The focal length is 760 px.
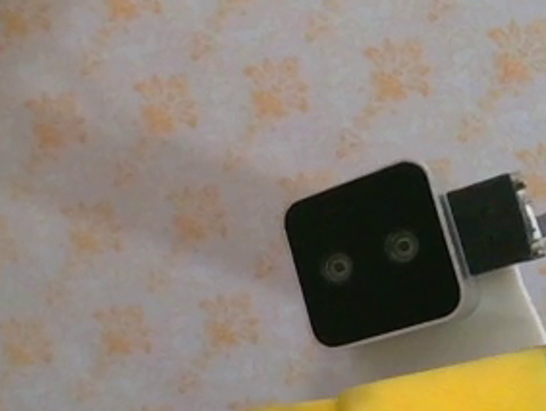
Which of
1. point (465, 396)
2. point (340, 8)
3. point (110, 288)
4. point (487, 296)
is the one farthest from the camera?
point (110, 288)

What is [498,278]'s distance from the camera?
188 mm

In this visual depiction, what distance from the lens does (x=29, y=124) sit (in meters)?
0.652

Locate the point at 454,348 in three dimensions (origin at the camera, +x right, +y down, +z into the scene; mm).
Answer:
(45, 35, 186)

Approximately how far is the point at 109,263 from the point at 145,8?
0.701 feet

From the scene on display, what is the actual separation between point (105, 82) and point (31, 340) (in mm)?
238

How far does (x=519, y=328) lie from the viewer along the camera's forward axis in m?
0.182

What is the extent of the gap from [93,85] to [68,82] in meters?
0.022

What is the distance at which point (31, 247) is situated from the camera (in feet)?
2.167

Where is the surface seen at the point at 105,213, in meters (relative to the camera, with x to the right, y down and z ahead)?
(-0.145, 0.007, 0.651)

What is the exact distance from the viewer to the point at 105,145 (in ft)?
2.122

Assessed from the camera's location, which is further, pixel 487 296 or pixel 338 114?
pixel 338 114

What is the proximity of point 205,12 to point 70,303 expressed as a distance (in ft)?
0.895

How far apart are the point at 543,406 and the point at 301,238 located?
3.95 inches

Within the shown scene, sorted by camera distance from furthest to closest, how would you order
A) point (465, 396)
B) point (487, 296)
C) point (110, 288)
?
point (110, 288)
point (487, 296)
point (465, 396)

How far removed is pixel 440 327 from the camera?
18.8 centimetres

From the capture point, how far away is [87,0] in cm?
63.8

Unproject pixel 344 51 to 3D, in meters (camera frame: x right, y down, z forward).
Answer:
(0.056, -0.120, 0.618)

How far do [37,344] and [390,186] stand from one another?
54.7 cm

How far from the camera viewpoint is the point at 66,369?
66.6 centimetres

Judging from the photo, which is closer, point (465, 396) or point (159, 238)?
point (465, 396)

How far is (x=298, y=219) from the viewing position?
0.667ft

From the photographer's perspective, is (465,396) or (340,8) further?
(340,8)
